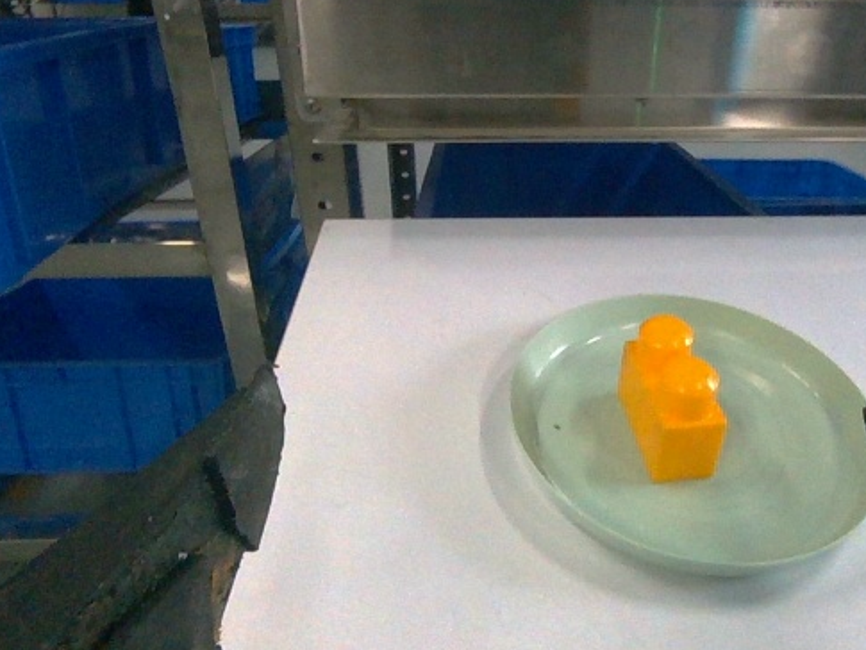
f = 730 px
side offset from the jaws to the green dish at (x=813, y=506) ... 13.0 cm right
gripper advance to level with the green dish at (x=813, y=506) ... 14.5 cm
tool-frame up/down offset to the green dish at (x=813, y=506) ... 19.4 cm down
